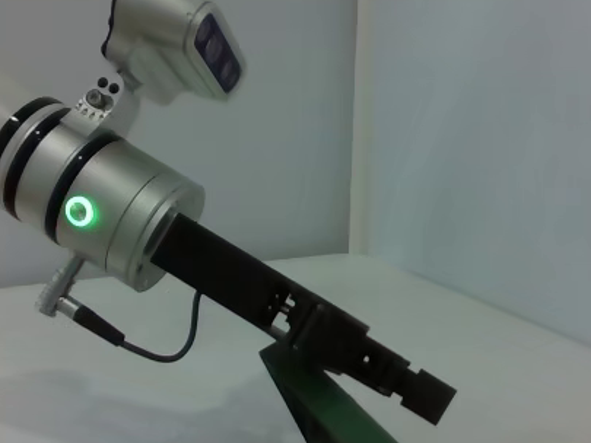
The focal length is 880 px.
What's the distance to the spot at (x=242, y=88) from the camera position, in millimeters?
848 mm

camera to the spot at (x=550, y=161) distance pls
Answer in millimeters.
679 mm

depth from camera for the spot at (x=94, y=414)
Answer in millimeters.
532 mm

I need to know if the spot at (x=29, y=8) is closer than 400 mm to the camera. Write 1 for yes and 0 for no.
0

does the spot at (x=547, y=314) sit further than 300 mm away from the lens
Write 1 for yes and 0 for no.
1

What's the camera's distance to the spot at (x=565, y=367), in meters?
0.626 m

